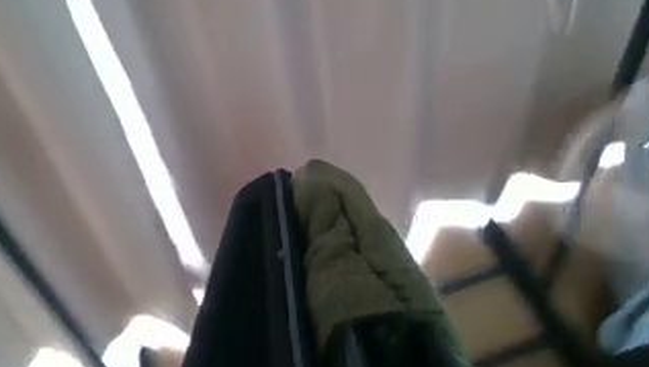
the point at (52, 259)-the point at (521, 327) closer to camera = the point at (52, 259)
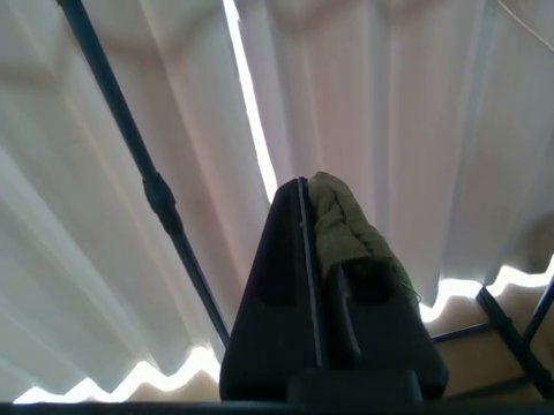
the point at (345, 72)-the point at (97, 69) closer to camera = the point at (97, 69)
